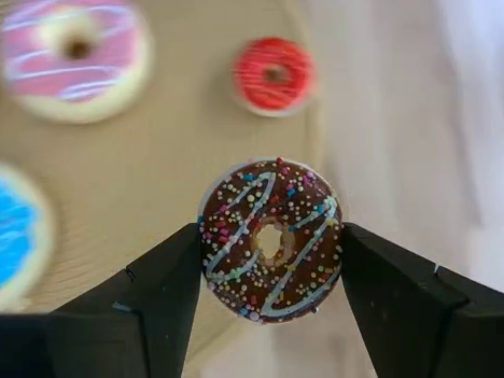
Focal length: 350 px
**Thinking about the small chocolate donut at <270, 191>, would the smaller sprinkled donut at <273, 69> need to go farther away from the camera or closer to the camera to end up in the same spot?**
closer

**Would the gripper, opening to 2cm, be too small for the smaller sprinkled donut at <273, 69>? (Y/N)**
Y

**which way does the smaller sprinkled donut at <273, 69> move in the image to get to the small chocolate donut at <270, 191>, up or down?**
down

